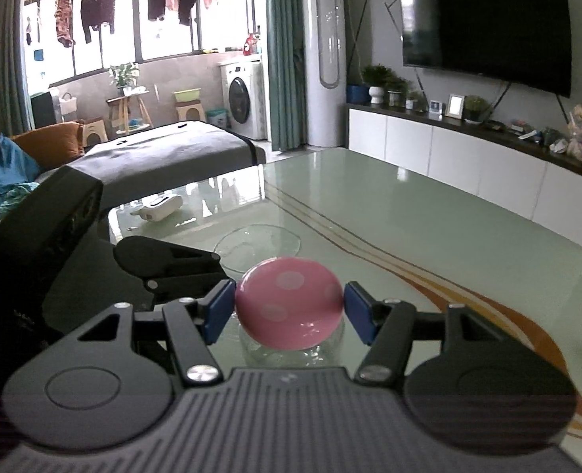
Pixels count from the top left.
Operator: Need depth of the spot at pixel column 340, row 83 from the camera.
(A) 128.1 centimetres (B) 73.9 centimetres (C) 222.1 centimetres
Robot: (C) 222.1 centimetres
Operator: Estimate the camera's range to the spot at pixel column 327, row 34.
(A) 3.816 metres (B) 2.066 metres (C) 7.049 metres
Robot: (B) 2.066 metres
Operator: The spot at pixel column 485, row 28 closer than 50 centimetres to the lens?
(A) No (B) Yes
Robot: (A) No
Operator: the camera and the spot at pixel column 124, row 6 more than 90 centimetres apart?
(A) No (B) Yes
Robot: (B) Yes
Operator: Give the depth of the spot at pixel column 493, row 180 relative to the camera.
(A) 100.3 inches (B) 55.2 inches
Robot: (B) 55.2 inches
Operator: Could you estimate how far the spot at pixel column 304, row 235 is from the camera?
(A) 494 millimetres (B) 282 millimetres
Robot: (A) 494 millimetres
